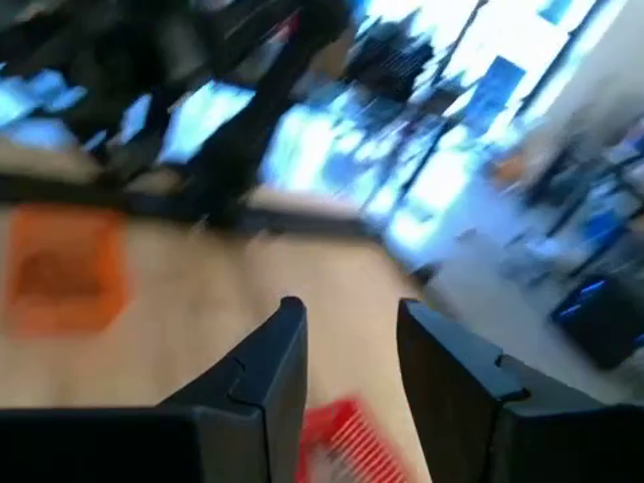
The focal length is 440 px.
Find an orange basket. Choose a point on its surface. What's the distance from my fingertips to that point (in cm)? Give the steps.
Where the fingertips would meet: pixel (360, 317), depth ≈ 10.9 cm
Orange basket: pixel (66, 283), depth ≈ 51.0 cm
Forward = object depth − fingertip depth = 51.0 − 10.9 = 40.1 cm
Right of the fingertips ≈ -30.9 cm
Down from the fingertips ≈ 3.0 cm
Distance = √(forward² + right² + down²) = √(40.1² + (-30.9)² + 3.0²) = 50.7 cm
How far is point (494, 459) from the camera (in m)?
0.060
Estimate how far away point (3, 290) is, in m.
0.472
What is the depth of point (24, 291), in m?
0.477
